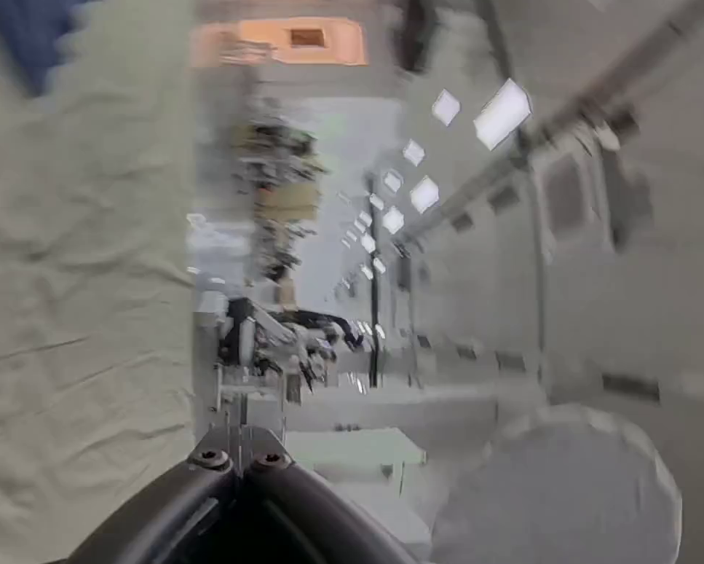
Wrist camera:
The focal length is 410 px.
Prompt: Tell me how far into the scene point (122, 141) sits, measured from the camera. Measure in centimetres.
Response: It's roughly 57.0 centimetres from the lens.

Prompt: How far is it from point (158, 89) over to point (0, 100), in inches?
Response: Around 18.9 inches.

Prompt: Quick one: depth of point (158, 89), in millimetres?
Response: The depth is 692 millimetres.

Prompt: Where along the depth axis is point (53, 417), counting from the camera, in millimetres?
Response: About 442 millimetres from the camera.

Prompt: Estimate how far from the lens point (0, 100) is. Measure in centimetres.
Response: Roughly 26.3 centimetres from the viewpoint.

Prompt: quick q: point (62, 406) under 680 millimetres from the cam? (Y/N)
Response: Y

